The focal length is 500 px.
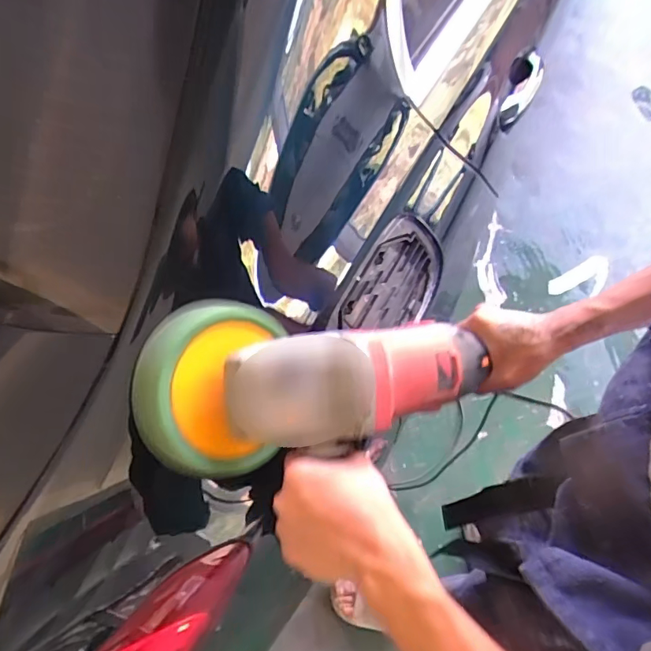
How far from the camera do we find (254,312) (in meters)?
0.476

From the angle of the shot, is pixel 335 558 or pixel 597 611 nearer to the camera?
pixel 597 611

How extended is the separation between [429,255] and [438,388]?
0.954 feet

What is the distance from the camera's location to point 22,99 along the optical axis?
136.4 cm

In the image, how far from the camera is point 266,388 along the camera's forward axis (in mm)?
379

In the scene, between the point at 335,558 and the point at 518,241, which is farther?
the point at 518,241

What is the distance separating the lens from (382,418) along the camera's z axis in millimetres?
400

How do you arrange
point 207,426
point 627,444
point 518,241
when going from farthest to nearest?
point 518,241
point 207,426
point 627,444

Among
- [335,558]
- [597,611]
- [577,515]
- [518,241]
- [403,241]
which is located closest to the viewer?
[597,611]

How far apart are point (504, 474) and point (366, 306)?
102.3 centimetres

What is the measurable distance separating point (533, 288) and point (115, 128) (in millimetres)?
1491

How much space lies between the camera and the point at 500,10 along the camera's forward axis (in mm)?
1008

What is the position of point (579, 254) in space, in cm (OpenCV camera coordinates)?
(86.1, -24.2, 169.2)

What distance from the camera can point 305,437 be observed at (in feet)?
1.285

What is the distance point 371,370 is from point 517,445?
1193 mm

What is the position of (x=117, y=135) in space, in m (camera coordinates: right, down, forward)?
(-0.182, -0.166, 0.435)

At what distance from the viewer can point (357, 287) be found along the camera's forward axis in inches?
24.16

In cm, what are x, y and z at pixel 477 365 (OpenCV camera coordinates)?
(14.9, 3.9, 48.9)

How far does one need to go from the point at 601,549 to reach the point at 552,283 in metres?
1.541

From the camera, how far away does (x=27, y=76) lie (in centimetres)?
125.8

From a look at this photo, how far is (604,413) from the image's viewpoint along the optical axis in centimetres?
29.8

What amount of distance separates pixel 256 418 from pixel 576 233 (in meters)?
1.707

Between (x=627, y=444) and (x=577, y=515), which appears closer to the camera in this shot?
(x=627, y=444)
